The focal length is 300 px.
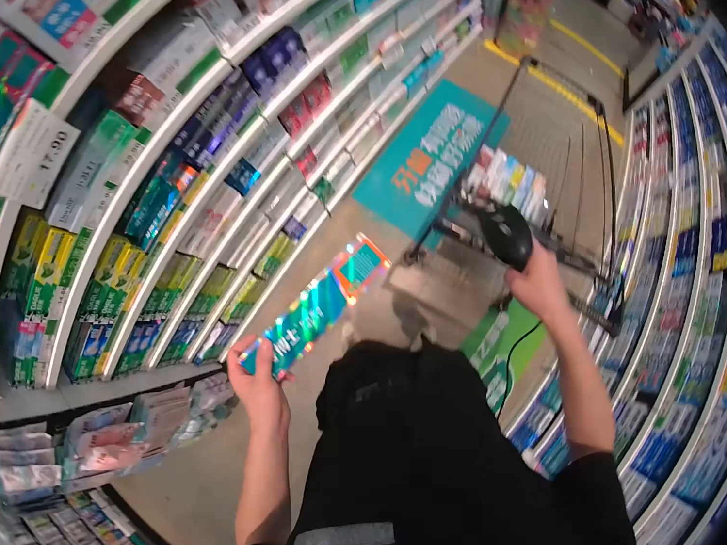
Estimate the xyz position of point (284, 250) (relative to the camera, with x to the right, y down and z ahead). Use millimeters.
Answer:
(-345, -97, 1281)

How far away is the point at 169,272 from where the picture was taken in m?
0.709

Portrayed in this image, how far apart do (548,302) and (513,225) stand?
0.111 metres

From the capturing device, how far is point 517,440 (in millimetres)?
1062

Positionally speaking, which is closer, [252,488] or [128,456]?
[252,488]

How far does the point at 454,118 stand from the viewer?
1.546m

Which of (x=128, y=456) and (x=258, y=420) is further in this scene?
(x=128, y=456)

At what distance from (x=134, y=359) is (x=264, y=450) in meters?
0.746

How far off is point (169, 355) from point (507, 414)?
1528 mm

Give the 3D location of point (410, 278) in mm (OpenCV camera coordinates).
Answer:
(228, 30, 1438)

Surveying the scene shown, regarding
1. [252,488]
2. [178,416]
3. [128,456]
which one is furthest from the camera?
[178,416]

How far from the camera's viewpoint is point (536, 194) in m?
0.916

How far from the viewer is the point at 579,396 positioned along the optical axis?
0.938 ft

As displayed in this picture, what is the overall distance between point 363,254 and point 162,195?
528mm

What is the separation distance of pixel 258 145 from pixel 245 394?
26.19 inches

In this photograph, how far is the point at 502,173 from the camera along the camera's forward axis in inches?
36.51

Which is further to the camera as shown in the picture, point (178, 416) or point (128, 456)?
point (178, 416)

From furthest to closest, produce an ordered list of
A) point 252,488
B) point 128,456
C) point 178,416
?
point 178,416, point 128,456, point 252,488

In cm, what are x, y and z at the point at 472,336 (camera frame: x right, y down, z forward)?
(54.0, 31.6, 138.3)

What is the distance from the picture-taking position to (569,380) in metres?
0.298

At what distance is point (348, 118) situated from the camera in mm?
1061

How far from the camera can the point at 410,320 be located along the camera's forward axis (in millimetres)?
1413

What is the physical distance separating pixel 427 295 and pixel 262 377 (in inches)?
46.61
